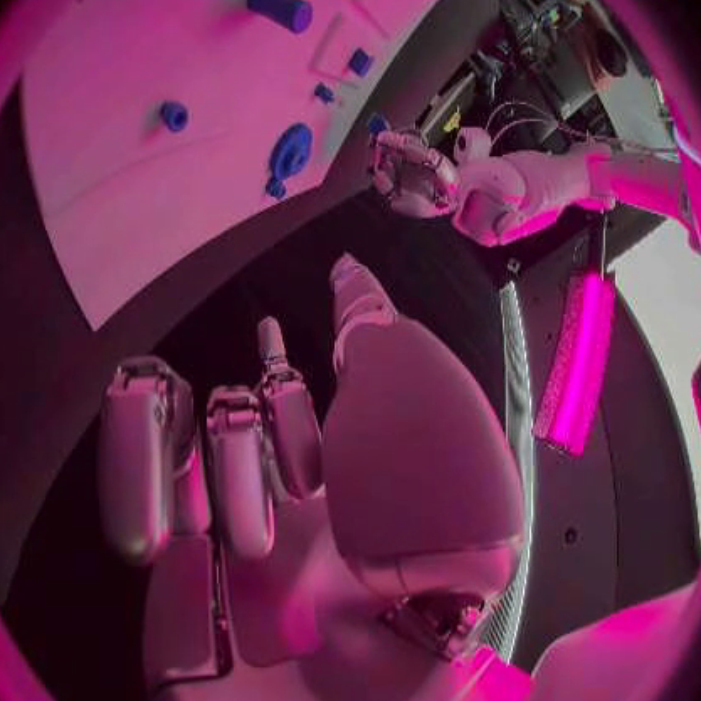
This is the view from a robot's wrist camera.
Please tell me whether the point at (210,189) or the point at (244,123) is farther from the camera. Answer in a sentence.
Between the point at (210,189) and the point at (244,123), the greater distance from the camera belongs to the point at (210,189).

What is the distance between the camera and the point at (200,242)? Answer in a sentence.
The depth at the point at (200,242) is 20.3 centimetres.

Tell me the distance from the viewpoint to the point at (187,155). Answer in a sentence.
The distance from the camera to the point at (187,155) is 11.7 centimetres.

